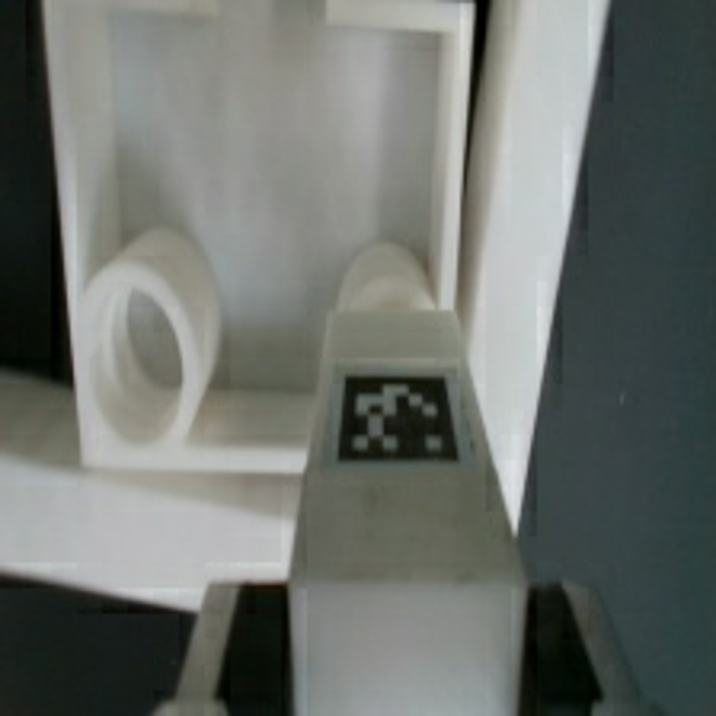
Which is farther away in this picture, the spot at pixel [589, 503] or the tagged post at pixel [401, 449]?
The spot at pixel [589, 503].
